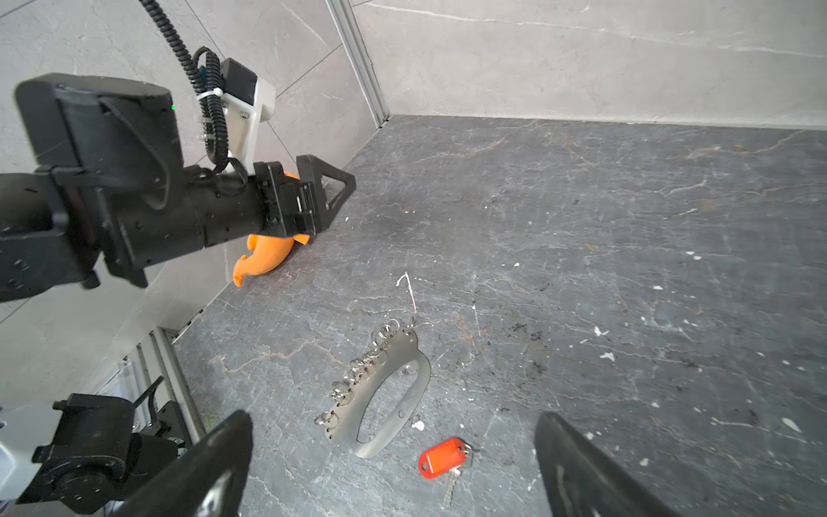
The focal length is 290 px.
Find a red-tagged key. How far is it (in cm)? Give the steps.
Position in the image: (440, 458)
Opposite edges: (419, 470), (466, 446)
Apparent span = sqrt((466 - 419)**2 + (470 - 446)**2) = 53 px
Real span ~ 5.1 cm
Depth = focal length * real span / apparent span = 290 * 5.1 / 53 = 27.9 cm
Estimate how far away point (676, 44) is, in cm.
37.9
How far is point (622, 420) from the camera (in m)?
0.249
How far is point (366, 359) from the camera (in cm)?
37.5
